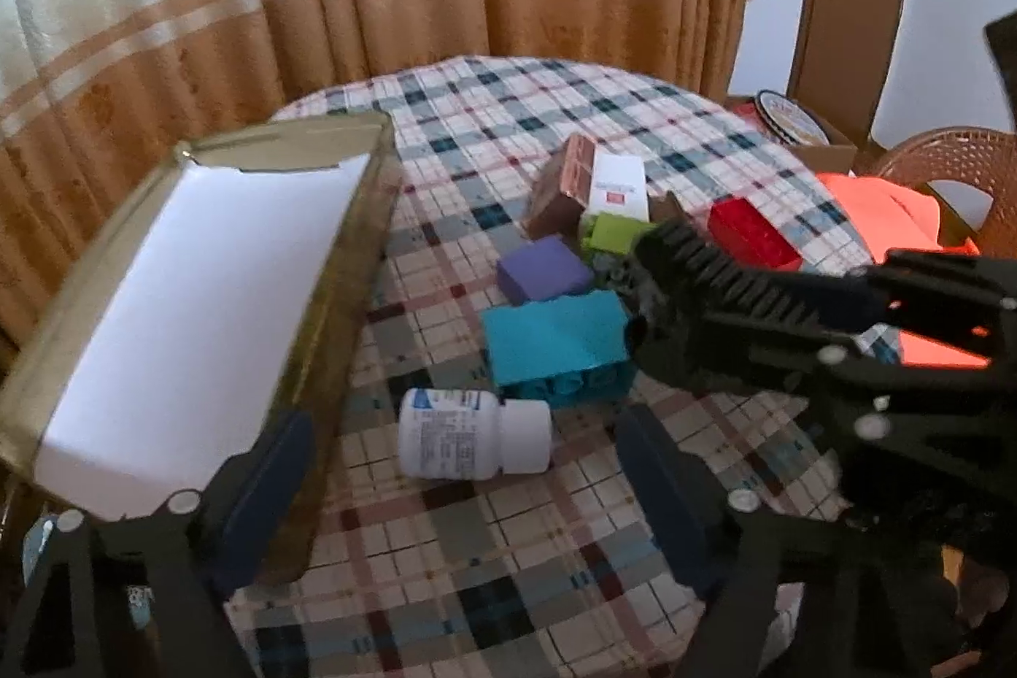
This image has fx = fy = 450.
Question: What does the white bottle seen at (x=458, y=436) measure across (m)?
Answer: Roughly 0.033 m.

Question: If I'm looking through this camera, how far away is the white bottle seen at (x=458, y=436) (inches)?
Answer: 6.0 in from the camera.

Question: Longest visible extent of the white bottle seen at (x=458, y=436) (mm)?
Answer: Around 55 mm, longest side.

